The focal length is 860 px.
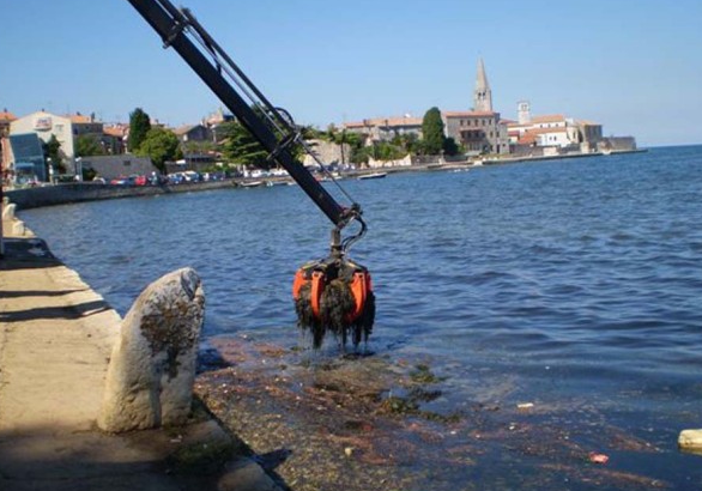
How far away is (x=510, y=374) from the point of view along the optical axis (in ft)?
34.5

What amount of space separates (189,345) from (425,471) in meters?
2.24

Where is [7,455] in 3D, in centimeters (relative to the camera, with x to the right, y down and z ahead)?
(-229, 141, 571)

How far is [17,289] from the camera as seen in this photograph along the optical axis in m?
14.1

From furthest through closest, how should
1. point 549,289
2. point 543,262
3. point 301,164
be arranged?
point 543,262
point 549,289
point 301,164

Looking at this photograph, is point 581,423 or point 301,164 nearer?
point 581,423

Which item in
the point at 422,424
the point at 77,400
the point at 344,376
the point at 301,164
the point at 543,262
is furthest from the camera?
the point at 543,262

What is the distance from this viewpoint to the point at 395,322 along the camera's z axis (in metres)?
14.8

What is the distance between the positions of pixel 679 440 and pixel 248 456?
3.96m

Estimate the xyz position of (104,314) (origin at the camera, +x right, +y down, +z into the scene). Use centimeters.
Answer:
(-327, 92, 1137)

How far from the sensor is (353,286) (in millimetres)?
11374

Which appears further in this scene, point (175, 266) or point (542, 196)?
point (542, 196)

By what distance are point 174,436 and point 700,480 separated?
4.11 meters

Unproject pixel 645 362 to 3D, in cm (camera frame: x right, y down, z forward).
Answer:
(372, 148, 1087)

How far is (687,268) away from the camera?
19.8m

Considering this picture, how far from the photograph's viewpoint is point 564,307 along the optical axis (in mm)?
15251

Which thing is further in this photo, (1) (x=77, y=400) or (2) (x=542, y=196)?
(2) (x=542, y=196)

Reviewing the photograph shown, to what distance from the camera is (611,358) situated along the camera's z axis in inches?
439

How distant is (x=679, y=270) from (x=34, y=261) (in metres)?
14.6

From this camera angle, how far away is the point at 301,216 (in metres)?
55.8

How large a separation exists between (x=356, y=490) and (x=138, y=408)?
1.76 metres

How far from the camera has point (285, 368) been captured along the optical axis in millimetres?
11225

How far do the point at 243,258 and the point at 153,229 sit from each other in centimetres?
2037
